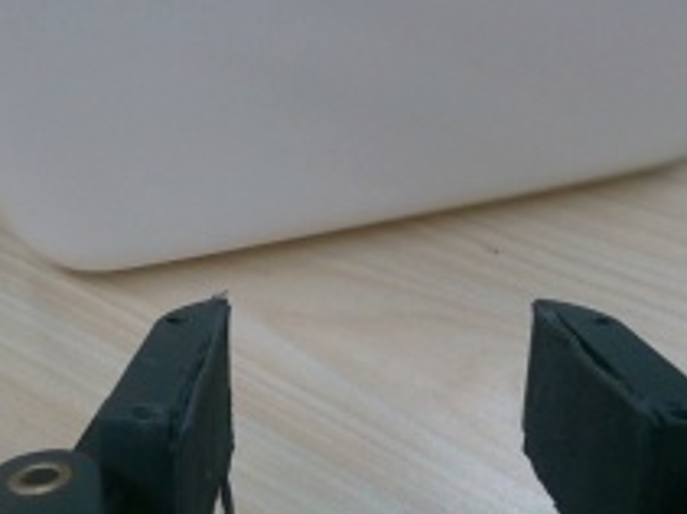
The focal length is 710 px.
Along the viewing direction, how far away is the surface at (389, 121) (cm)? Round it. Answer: Depth: 20 cm.
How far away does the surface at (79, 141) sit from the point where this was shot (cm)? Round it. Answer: Somewhere near 18 cm.
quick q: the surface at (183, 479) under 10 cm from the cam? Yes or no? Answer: Yes.
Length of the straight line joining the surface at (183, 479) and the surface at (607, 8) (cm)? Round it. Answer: Straight line: 16 cm.
